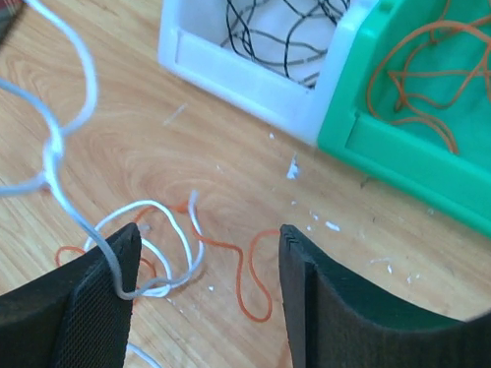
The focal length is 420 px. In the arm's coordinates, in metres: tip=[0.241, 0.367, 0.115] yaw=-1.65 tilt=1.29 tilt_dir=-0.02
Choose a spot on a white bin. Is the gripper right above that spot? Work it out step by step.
White bin: pixel (287, 104)
Where the gripper would land: (257, 287)
Offset right in the image ≈ 0.026 m
Offset up in the image ≈ 0.092 m
Image right, in the arm's axes = (cos(yaw), sin(yaw)) = (cos(-1.65), sin(-1.65)) = (-0.079, -0.997)
Image up, in the arm's axes = (-sin(yaw), cos(yaw)) = (0.997, -0.079)
Move = offset right × image right + offset up × image up = 0.026 × (-0.079, -0.997) + 0.092 × (0.997, -0.079) = (0.090, -0.033) m
Goal = tip + move = (0.241, 0.367) + (0.090, -0.033) = (0.331, 0.334) m
Length of the move = √(0.090² + (-0.033)²) = 0.096 m
Lined up (within 0.02 m)? 0.096 ≥ 0.02, so no
